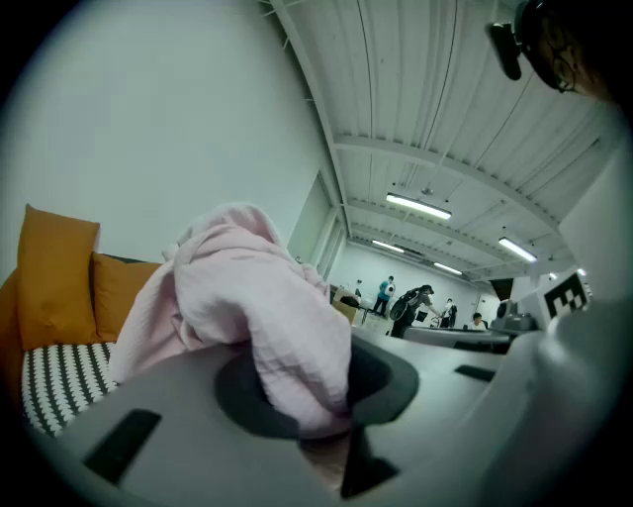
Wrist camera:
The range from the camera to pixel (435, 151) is 1.3 m.
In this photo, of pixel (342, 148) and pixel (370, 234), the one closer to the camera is pixel (342, 148).
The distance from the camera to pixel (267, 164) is 1.1 m.
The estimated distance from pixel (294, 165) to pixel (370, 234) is 3.1 m.
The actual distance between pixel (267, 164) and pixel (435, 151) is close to 1.9 m.
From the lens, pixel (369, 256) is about 4.3 m away.
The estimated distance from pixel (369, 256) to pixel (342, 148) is 3.3 m.
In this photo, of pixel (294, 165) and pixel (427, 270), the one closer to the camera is pixel (294, 165).
